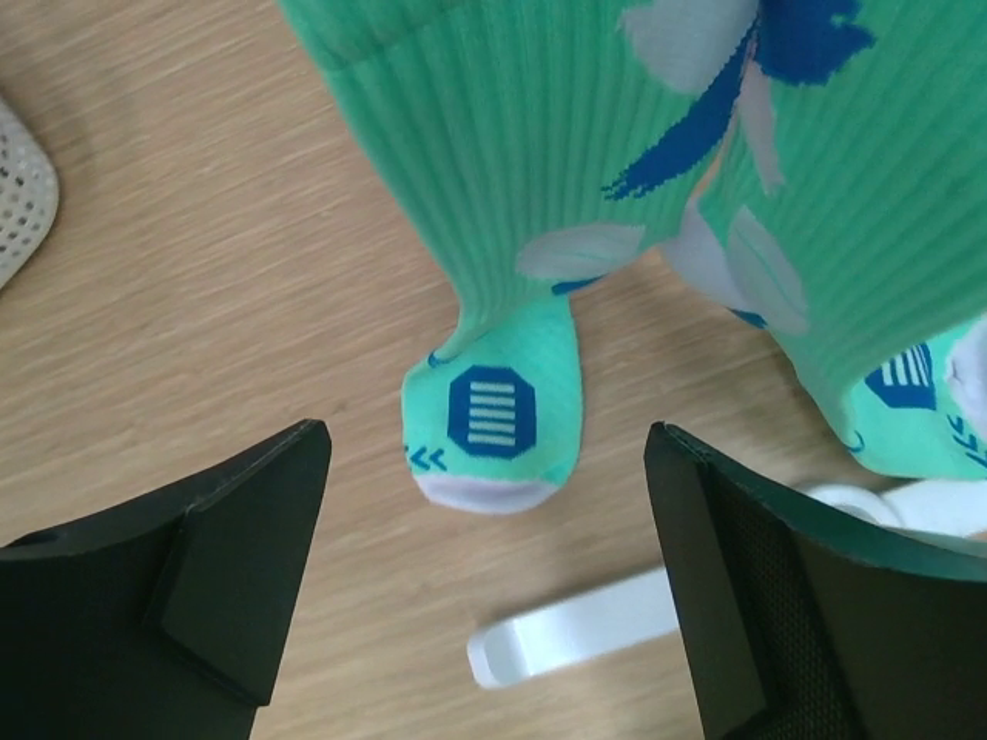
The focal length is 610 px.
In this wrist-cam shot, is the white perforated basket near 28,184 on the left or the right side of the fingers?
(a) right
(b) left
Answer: b
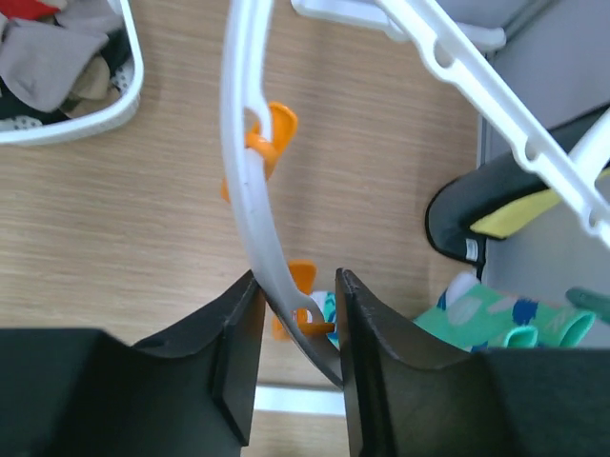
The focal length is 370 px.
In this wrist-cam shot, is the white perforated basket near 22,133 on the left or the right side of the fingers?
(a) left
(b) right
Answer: a
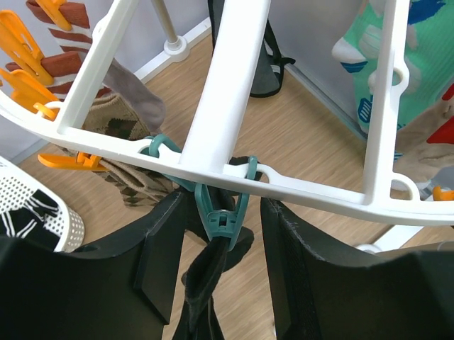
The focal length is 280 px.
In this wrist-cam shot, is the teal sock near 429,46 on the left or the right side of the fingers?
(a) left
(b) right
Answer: b
